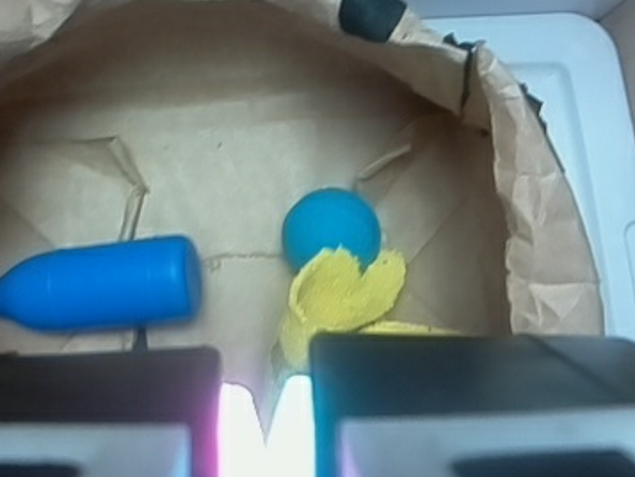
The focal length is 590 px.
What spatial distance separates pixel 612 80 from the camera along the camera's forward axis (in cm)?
29.3

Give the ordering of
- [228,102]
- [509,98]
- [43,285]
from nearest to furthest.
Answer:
[509,98]
[43,285]
[228,102]

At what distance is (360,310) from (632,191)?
15.1 cm

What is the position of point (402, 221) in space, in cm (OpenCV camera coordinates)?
(3.9, -0.8, 27.4)

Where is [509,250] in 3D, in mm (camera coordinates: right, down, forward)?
(55, 3, 176)

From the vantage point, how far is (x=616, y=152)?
291mm

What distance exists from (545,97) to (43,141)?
24.0 cm

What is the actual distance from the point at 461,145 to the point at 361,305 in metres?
0.091

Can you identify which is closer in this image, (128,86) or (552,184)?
(552,184)

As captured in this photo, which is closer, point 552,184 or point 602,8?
point 552,184

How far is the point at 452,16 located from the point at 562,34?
0.182 feet

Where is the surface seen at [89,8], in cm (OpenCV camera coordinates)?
(-7.6, -7.7, 18.3)

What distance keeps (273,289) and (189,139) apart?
0.079m

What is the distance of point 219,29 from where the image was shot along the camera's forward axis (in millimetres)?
249

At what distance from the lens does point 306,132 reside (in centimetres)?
27.4

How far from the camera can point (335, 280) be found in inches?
9.16

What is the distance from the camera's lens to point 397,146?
0.897 feet

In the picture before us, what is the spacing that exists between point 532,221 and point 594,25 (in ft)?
0.579

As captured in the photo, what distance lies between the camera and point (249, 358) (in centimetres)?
26.3

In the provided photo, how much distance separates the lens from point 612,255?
0.288 metres

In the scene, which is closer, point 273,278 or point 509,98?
point 509,98

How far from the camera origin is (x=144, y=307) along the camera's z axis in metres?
0.223

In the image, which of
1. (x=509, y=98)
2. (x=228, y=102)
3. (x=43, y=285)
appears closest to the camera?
(x=509, y=98)
